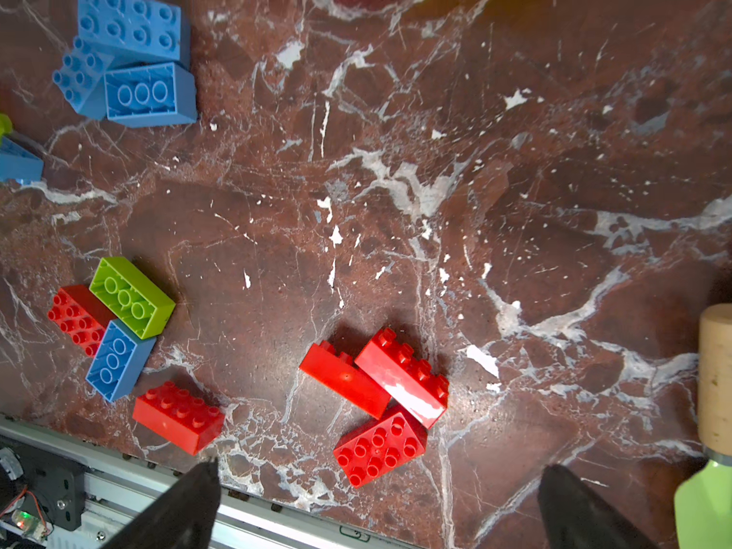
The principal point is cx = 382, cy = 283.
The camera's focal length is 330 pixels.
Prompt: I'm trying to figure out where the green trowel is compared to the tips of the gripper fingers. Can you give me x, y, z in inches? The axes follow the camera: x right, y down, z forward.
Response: (8.1, 2.6, 4.1)

